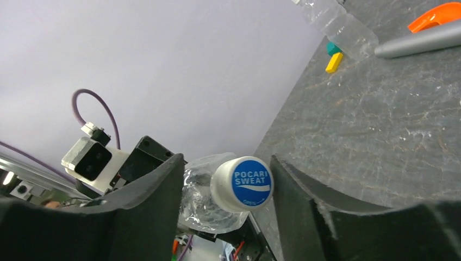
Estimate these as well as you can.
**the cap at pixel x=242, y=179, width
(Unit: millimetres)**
35

